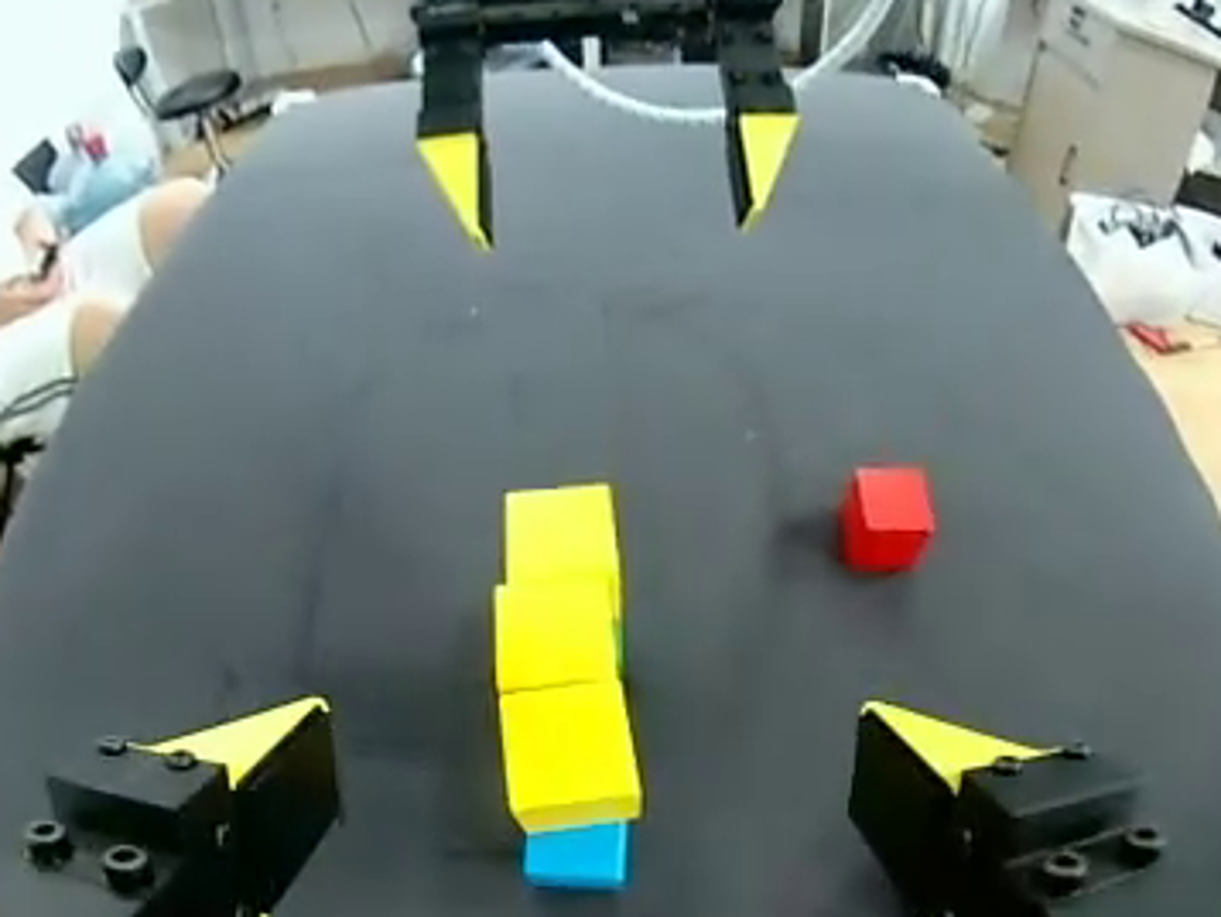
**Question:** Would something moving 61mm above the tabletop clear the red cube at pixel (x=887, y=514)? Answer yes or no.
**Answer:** yes

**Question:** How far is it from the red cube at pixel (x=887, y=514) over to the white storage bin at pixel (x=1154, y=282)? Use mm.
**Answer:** roughly 1834mm

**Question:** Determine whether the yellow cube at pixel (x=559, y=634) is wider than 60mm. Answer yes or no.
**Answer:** no

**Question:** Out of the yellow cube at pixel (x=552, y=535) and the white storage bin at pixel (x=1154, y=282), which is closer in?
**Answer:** The yellow cube, by the look of it.

